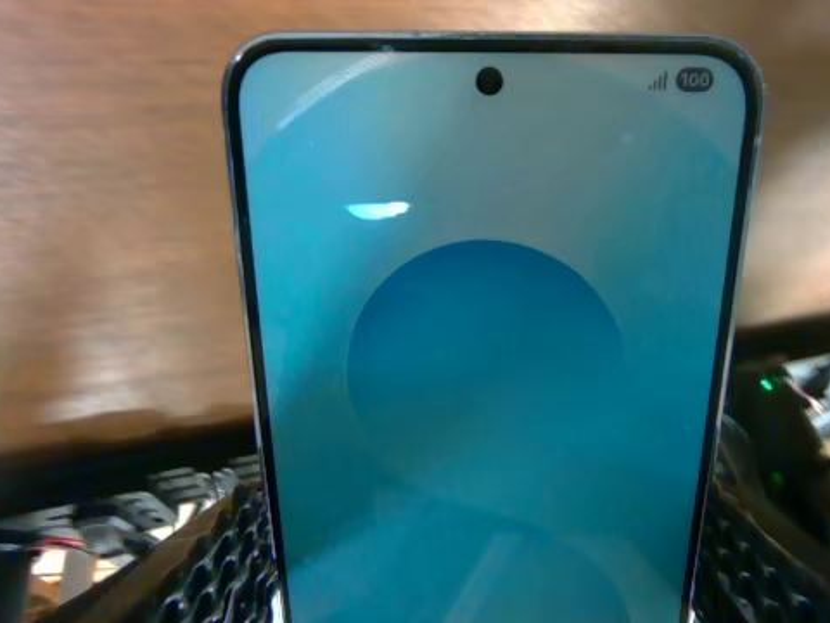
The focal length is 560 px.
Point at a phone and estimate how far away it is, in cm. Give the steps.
Pixel: (493, 180)
Opposite edges: (249, 328), (728, 328)
Size in the image = 728 − 249 = 479 px
True size ≈ 6.7 cm
Distance = focal length × true size / size in the image = 560 × 6.7 / 479 = 7.8 cm
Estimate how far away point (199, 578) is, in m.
0.07
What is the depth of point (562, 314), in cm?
7.8
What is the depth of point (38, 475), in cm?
29.4
